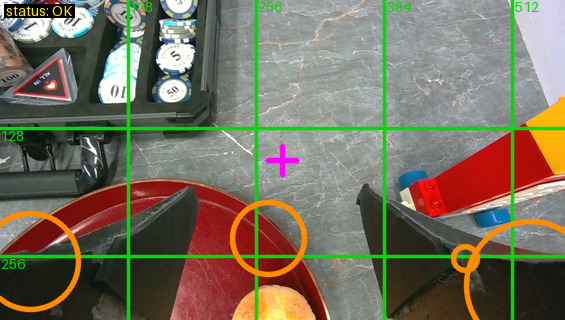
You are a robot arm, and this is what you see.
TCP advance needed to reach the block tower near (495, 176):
2.8 cm
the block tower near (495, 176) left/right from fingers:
14.2 cm to the right
